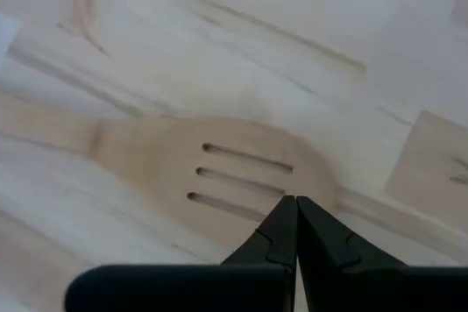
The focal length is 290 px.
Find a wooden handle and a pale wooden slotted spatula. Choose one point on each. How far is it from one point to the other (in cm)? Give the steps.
Wooden handle: pixel (22, 118), depth: about 15.8 cm
Pale wooden slotted spatula: pixel (217, 166), depth: about 14.2 cm
Gap in the image plane: about 11.5 cm
Depth gap = 15.8 - 14.2 = 1.6 cm
Total distance = sqrt(gap in the image plane^2 + depth gap^2) = sqrt(11.5^2 + 1.6^2) = 11.6 cm
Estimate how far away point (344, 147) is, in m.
0.136
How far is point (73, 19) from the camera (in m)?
0.159
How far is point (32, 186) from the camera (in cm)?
15.3
